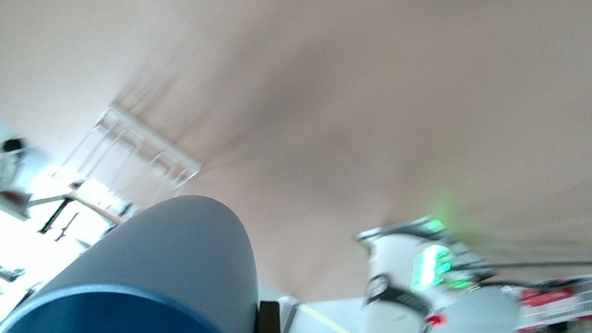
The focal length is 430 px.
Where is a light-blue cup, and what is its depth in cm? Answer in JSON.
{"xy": [163, 290], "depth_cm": 11.3}
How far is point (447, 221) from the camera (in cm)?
77.2
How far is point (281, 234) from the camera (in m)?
1.063
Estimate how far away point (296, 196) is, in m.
0.891
